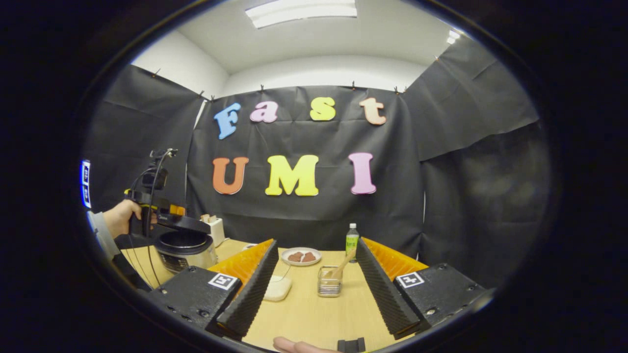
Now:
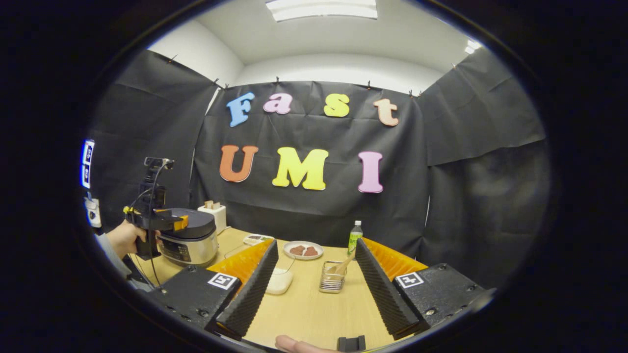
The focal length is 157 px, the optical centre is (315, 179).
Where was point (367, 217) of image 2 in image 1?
[362, 219]
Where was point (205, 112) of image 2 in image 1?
[193, 126]
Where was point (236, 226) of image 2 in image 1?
[234, 237]
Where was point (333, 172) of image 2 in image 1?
[325, 177]
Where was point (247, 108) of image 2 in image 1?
[234, 119]
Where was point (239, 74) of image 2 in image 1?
[224, 85]
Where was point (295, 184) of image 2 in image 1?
[288, 192]
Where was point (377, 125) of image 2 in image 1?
[365, 125]
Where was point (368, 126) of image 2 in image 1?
[355, 127]
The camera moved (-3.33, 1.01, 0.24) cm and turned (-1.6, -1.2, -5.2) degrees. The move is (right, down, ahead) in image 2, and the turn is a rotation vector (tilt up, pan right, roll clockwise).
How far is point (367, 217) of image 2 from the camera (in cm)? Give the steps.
Match in image 1: (362, 219)
Lens distortion: too large to triangulate
Depth by eye ≈ 96.3 cm
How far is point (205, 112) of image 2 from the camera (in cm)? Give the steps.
Match in image 1: (193, 126)
Lens distortion: too large to triangulate
Depth by eye ≈ 104.6 cm
